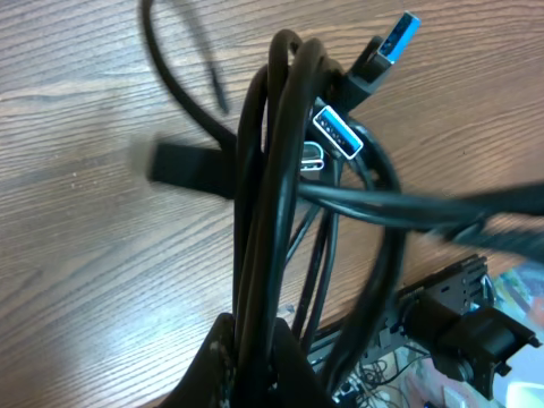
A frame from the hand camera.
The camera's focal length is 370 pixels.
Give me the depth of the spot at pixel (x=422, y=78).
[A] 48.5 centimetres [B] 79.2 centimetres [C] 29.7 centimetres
A

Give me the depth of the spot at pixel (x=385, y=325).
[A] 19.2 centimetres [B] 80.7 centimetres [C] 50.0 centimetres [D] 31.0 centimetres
C

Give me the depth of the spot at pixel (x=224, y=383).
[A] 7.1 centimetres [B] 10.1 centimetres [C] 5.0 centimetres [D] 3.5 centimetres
A

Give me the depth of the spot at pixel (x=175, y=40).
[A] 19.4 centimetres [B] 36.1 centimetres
B

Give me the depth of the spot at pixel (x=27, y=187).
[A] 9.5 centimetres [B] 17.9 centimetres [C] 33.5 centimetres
C

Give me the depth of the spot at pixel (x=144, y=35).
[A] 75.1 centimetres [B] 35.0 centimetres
B

